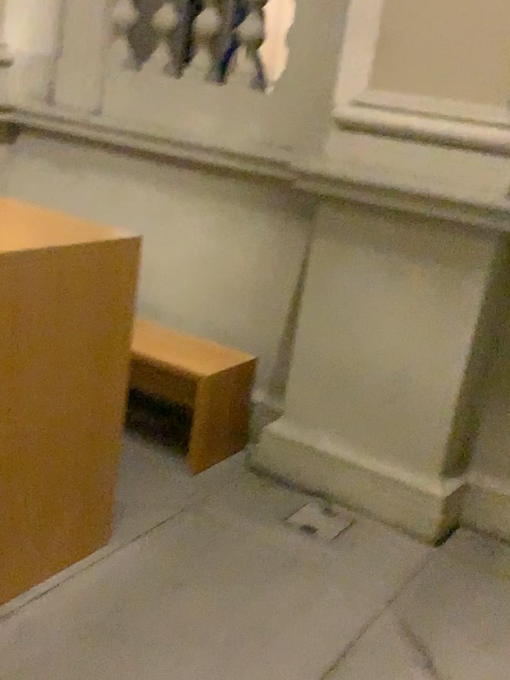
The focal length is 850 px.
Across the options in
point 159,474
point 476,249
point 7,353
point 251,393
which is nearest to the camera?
point 7,353

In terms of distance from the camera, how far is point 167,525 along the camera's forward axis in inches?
123

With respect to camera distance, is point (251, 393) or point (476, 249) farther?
point (251, 393)

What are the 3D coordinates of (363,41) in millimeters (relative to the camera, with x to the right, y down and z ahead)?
(404, -1109, 3192)

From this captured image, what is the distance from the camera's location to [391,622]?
109 inches

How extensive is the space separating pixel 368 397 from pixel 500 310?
60 cm

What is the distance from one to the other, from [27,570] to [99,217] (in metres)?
2.12

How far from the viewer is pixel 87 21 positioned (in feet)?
14.1

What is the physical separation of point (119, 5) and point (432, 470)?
2.71 metres

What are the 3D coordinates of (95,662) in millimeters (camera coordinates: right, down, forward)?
(-444, 897, 2353)

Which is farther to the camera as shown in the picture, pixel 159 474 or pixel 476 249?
pixel 159 474

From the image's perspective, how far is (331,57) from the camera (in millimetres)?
3597

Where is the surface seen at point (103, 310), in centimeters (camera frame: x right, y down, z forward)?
(-45, -9, 254)

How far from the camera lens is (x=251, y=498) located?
346 cm

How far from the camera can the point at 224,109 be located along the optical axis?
3995mm

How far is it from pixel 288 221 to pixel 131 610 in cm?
180

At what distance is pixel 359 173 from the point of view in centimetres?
318

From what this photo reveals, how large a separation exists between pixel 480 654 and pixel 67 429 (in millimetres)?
1459

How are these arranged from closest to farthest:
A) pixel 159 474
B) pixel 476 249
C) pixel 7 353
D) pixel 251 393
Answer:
pixel 7 353 < pixel 476 249 < pixel 159 474 < pixel 251 393

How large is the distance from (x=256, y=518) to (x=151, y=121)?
202cm

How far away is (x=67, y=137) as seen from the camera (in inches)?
165

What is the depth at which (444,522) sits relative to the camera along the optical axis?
10.9ft
